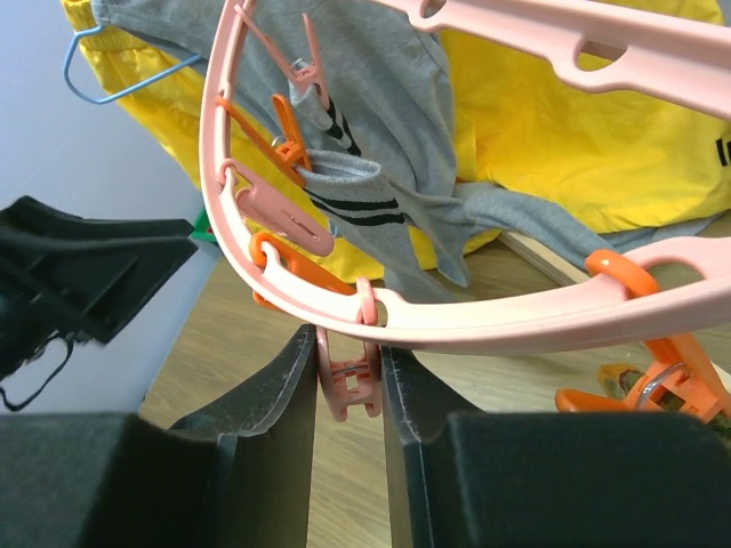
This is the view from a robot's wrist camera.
Question: Depth reading at the pink clip at column 348, row 383?
Answer: Roughly 133 mm

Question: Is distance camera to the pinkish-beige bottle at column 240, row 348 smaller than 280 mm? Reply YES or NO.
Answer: No pinkish-beige bottle in view, so I can't say.

Question: distance camera the surface at column 537, row 258
Answer: Roughly 465 mm

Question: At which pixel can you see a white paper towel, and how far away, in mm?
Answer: I can't answer that: there isn't a white paper towel in the photo.

